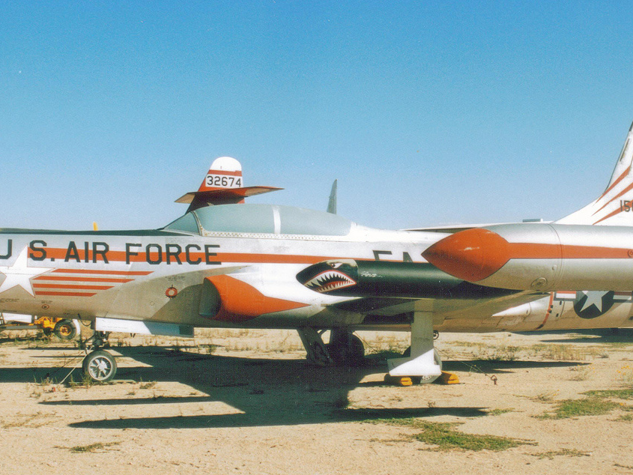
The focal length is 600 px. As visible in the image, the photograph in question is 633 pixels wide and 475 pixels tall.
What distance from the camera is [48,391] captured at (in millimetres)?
9880

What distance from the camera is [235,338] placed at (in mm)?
21200

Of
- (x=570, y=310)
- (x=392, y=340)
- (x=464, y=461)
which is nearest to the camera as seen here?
(x=464, y=461)

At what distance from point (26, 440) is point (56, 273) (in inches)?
144

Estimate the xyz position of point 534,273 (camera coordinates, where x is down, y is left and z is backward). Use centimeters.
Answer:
(43, -262, -718)

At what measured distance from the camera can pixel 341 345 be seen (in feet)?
43.4

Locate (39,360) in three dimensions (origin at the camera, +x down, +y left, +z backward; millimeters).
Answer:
(2830, 6371, -14136)

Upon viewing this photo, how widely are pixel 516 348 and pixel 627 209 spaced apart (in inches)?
231

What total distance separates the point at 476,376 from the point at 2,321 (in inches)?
697

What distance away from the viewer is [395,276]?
28.1 feet

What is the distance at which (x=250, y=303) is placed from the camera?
912 centimetres

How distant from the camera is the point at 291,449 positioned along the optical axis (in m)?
6.53

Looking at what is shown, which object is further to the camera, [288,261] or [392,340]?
[392,340]

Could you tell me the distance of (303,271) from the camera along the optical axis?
871 cm

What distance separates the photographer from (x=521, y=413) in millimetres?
8495

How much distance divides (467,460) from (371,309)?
4.03 meters

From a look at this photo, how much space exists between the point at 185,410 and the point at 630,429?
5.82m

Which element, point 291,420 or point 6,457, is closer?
point 6,457

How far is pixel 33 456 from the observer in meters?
6.17

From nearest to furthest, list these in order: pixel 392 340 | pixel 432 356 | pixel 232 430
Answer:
pixel 232 430, pixel 432 356, pixel 392 340

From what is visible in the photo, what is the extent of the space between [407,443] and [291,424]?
1632 mm

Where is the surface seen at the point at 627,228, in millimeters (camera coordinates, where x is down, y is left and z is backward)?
(-111, -4080, -7775)
